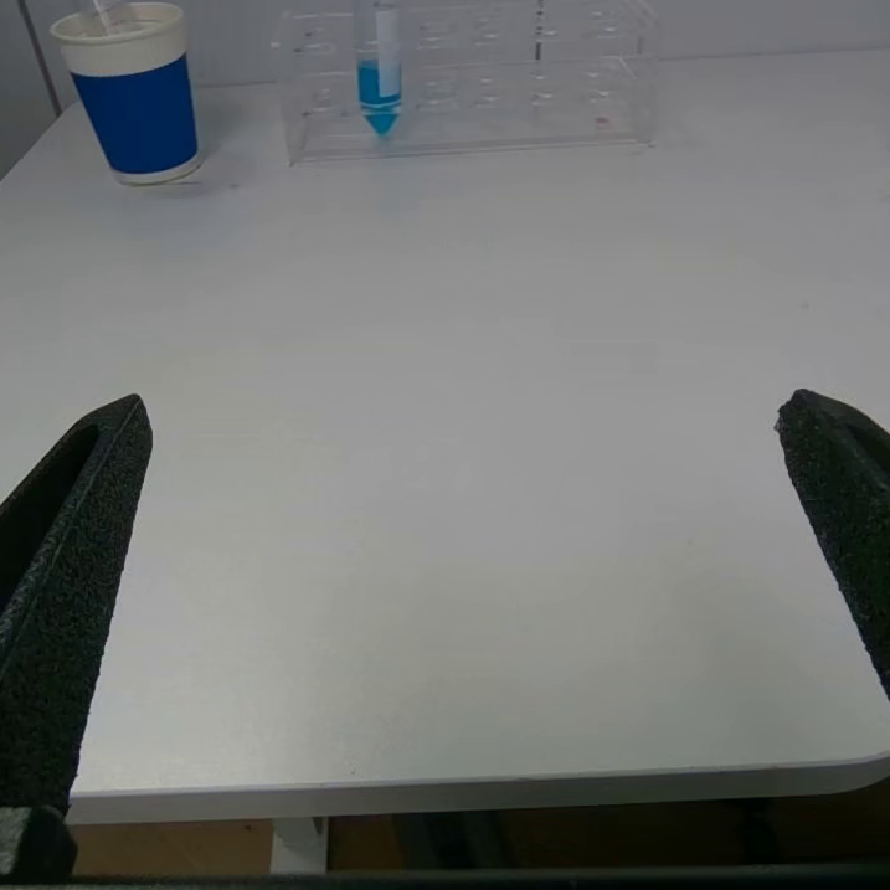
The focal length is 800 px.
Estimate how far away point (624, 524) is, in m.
0.279
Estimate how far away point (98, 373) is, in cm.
36.5
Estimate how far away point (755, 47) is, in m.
0.652
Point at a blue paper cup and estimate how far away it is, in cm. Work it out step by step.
Pixel: (129, 66)
Edge pixels: (84, 105), (189, 84)
Size in the image = sqrt((189 - 84)^2 + (105 - 84)^2) = 107 px
Actual size ≈ 6.5 cm
Distance from the camera = focal length * actual size / size in the image = 800 * 6.5 / 107 = 48.6 cm
